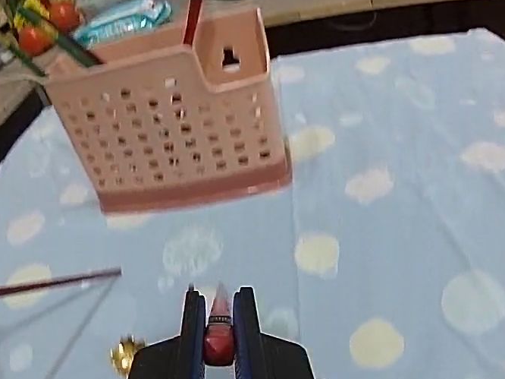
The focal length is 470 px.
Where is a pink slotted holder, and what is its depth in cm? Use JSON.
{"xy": [171, 123], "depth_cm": 37.4}
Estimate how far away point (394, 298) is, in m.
0.286
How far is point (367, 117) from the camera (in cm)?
45.0
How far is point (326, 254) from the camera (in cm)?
33.2
